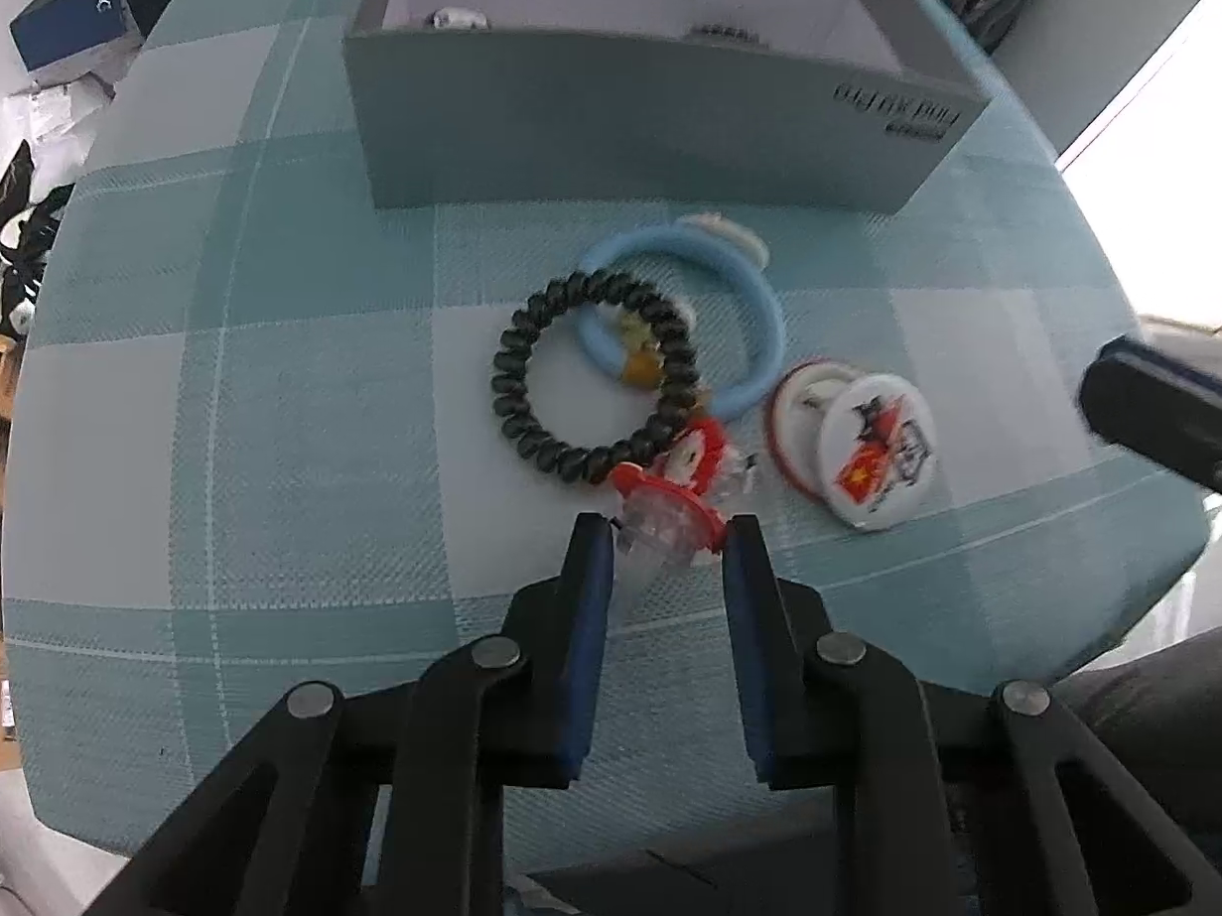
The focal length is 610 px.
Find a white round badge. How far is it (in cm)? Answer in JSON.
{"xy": [876, 433], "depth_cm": 15.5}
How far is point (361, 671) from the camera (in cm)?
11.4
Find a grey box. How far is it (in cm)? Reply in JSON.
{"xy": [666, 48], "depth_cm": 12.7}
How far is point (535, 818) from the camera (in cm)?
10.9
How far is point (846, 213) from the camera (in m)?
0.202
